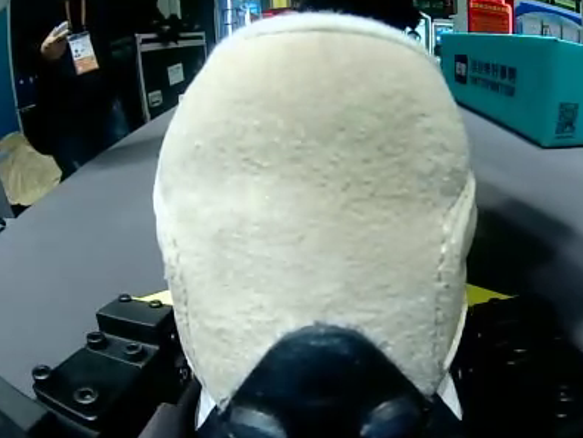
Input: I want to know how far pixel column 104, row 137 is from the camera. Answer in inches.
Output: 42.7in
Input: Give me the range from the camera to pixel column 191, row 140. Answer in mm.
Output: 60mm
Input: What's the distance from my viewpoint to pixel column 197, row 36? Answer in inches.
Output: 86.4in
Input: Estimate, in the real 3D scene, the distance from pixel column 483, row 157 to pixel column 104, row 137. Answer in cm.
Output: 128.6cm
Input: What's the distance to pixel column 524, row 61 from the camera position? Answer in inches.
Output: 11.2in
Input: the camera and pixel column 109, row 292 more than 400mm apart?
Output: No
